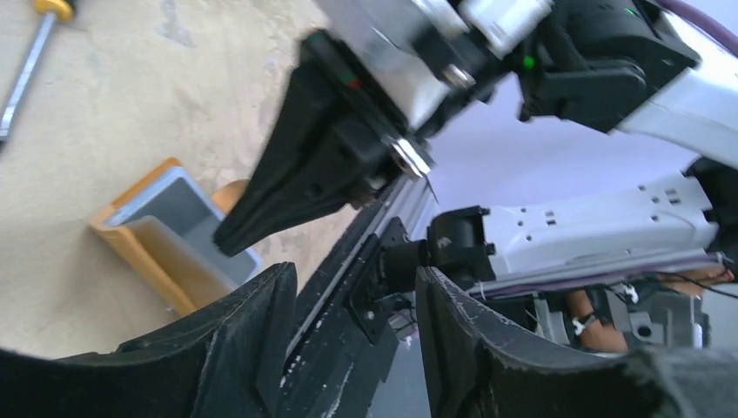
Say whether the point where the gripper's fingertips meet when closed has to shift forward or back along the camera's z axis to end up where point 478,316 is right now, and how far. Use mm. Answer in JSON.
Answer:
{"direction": "back", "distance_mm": 57}

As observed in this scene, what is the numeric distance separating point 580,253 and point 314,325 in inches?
10.97

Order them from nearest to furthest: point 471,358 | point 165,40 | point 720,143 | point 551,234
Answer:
point 471,358
point 720,143
point 165,40
point 551,234

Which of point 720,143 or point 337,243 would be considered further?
point 337,243

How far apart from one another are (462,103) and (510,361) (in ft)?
0.574

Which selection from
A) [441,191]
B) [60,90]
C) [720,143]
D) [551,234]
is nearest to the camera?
[60,90]

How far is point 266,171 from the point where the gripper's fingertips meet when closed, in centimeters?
7.7

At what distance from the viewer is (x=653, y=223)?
348mm

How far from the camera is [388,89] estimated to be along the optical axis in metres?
0.150

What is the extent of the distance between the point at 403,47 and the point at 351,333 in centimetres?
34.8

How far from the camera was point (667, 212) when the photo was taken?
0.347 m

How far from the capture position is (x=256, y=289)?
4.29 inches

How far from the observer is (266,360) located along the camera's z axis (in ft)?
0.338

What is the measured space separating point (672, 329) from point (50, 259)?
2.948 feet

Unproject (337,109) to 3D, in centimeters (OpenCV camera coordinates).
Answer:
(-1.6, -4.4, 16.0)

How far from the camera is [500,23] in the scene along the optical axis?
10.7 centimetres

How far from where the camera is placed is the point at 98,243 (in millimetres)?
220

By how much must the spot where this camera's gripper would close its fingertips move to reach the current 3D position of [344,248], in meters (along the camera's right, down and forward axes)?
(-0.028, 0.019, 0.296)

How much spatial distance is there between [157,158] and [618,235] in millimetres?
409

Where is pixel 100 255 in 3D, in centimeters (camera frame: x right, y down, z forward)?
(-16.2, 2.6, 21.9)

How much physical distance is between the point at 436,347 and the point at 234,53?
0.361m

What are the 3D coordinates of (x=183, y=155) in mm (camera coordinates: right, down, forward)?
(-147, -44, 286)

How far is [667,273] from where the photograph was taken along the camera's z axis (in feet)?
2.103

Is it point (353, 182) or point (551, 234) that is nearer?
point (353, 182)

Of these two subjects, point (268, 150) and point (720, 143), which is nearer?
point (268, 150)

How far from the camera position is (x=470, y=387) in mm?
66

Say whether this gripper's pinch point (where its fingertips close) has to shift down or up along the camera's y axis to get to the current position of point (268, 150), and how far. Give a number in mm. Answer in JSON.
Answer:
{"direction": "up", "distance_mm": 55}
